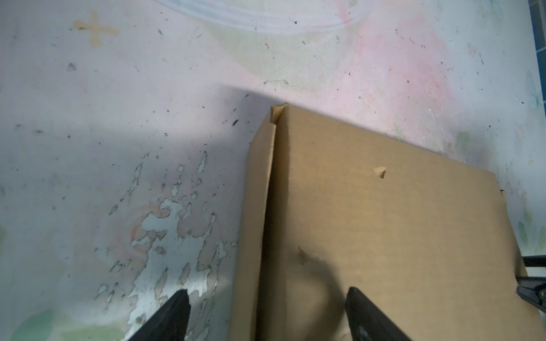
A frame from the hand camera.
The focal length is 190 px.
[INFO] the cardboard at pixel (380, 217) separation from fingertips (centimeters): 8.7
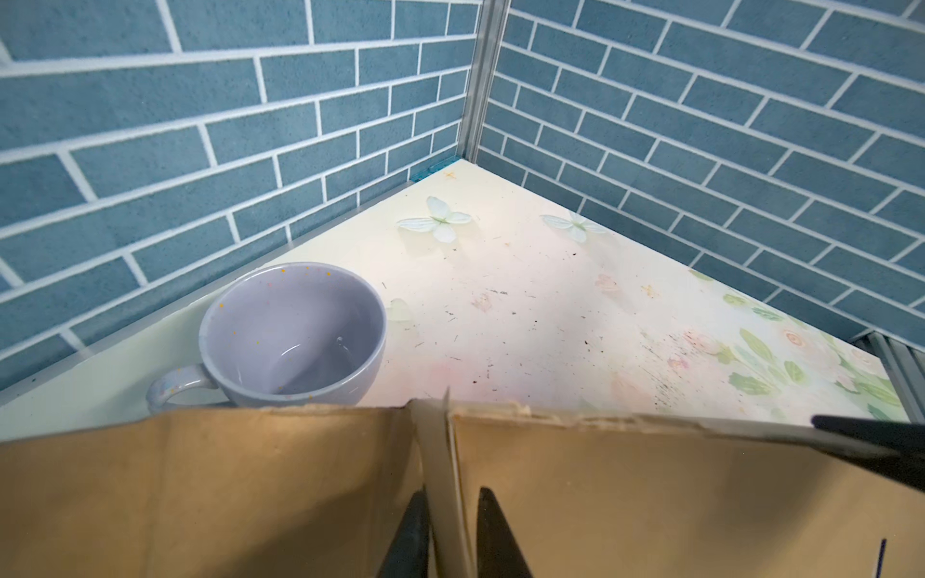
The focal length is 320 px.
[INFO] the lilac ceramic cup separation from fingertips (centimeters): 23.7
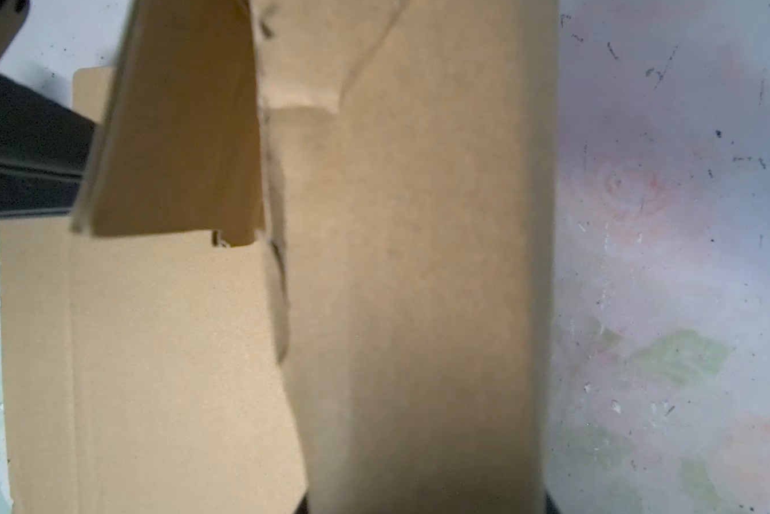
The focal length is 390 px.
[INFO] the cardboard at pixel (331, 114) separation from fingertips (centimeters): 7.7
